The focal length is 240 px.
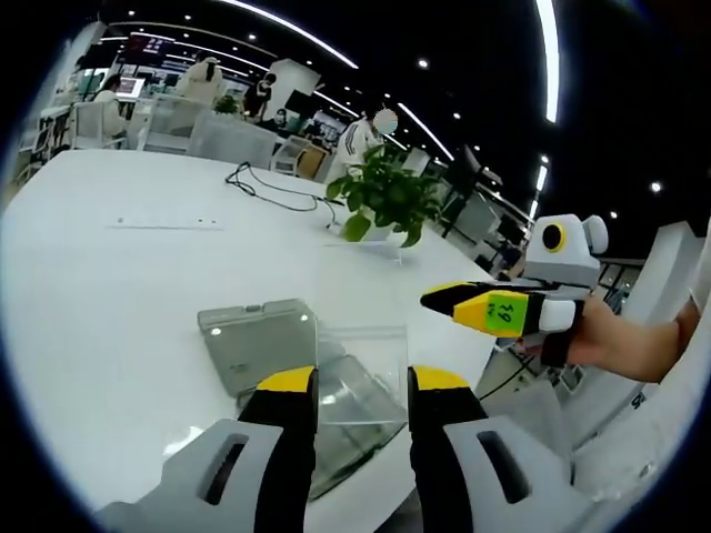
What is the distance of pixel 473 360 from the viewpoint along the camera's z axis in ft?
1.575

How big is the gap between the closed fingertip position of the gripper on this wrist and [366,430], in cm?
18.4

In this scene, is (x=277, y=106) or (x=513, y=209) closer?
(x=277, y=106)

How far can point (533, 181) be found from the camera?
145.84 inches

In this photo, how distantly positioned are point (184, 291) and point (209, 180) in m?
0.524

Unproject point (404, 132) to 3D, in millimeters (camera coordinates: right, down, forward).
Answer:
(1039, -3095, 4781)

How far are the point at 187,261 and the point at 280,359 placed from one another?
23.5 centimetres

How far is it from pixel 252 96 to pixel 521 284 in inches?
162.91

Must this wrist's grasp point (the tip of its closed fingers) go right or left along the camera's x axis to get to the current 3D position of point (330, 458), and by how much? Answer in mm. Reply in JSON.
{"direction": "left", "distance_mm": 35}

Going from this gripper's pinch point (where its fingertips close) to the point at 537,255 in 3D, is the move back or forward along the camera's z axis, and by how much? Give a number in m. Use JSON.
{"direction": "forward", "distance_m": 0.060}

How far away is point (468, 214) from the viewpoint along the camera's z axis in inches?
204.74

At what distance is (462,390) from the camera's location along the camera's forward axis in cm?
7.8

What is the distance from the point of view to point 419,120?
168.22 inches

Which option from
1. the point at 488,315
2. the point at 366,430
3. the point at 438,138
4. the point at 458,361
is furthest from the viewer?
the point at 438,138

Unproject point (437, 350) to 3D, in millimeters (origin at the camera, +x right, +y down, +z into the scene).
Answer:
(161, 179, 451)

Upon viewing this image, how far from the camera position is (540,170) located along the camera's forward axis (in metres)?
3.221

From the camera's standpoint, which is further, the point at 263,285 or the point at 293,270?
the point at 293,270

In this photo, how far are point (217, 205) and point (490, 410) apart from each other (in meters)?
0.738

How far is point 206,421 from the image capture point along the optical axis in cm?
15.2

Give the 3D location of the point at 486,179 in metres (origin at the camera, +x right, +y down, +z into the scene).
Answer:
(2.997, -2.048, 4.746)

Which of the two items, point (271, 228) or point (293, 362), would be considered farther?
point (271, 228)

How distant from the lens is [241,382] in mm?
189

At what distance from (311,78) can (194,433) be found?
5.824 meters

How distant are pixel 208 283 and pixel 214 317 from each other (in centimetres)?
9.5

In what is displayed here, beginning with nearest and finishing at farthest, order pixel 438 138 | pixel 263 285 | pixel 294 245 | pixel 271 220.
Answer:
pixel 263 285
pixel 294 245
pixel 271 220
pixel 438 138

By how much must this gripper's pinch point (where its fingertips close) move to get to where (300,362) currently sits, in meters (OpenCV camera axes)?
(-0.075, 0.058, 0.140)

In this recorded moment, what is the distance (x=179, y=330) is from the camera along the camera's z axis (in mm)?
215
